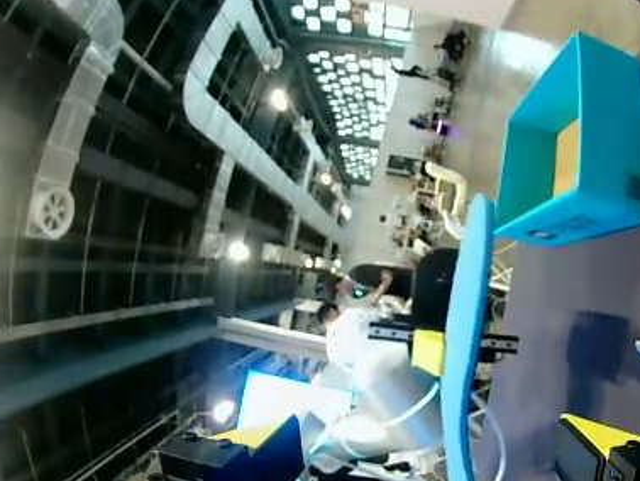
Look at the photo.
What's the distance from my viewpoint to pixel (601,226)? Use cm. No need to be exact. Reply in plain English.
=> In camera coordinates, pixel (601,226) has a depth of 42 cm.
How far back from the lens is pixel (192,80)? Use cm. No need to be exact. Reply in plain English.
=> Pixel (192,80) lies at roughly 520 cm from the camera.
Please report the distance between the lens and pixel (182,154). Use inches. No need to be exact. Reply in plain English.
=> Relative to the camera, pixel (182,154) sits at a depth of 235 in.
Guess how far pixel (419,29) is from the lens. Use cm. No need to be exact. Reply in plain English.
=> Seen from the camera, pixel (419,29) lies at a depth of 620 cm.
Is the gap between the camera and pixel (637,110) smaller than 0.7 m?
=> yes
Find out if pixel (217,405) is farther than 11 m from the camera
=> no
